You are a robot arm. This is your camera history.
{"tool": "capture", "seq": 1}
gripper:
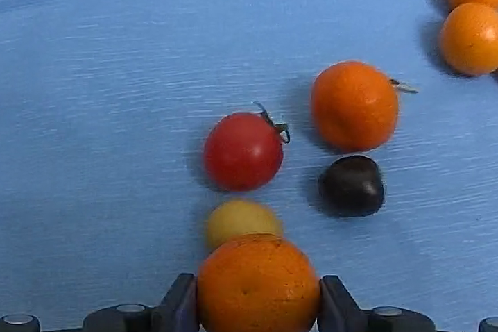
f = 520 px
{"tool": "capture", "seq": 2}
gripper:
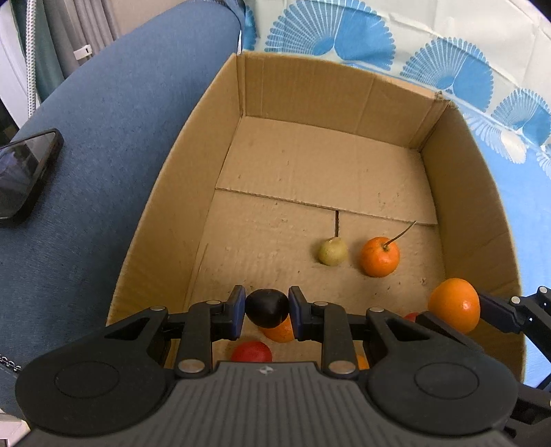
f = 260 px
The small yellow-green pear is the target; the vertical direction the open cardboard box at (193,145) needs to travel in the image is down.
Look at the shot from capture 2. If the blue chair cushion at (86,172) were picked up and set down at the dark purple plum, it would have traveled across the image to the right.
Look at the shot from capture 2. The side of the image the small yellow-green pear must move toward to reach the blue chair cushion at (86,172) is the left.
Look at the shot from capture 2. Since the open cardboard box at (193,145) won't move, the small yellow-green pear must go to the left in the image to meet it.
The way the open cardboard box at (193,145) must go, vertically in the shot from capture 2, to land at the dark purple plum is down.
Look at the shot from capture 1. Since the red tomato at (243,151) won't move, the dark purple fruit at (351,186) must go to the left in the image to meet it.
